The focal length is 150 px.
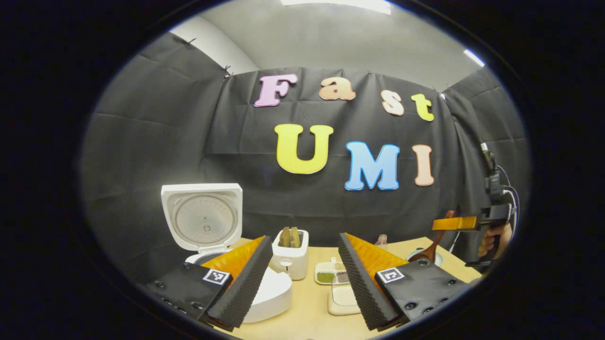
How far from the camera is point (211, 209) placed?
0.375m

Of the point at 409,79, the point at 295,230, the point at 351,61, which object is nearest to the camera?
the point at 295,230

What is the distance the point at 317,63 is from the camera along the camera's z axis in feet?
6.238

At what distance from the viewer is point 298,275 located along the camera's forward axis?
1.465 feet

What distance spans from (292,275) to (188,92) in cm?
127.3

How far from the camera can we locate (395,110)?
0.779 meters

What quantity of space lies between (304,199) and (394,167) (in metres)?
0.582

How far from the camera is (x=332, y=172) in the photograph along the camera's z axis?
847 millimetres

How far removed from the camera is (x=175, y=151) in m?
0.636

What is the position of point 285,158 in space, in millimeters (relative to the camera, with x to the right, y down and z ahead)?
(-102, -83, 867)

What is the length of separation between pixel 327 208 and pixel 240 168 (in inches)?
23.43

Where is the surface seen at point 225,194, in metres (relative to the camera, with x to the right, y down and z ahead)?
(-0.228, 0.077, 0.400)

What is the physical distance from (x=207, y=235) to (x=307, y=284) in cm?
42.1

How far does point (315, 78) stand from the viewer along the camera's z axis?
0.889 m

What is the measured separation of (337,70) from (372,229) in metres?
1.283

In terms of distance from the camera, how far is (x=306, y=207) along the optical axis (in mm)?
852

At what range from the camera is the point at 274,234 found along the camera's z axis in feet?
2.833

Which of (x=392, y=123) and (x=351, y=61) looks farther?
(x=351, y=61)

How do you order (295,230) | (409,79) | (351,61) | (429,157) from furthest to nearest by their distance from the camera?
(351,61) > (409,79) > (429,157) > (295,230)

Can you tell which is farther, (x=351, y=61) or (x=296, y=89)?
(x=351, y=61)

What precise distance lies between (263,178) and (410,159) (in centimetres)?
90.6

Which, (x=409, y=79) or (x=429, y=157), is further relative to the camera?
(x=409, y=79)

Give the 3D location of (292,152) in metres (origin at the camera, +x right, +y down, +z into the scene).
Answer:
(-0.061, -0.124, 0.867)
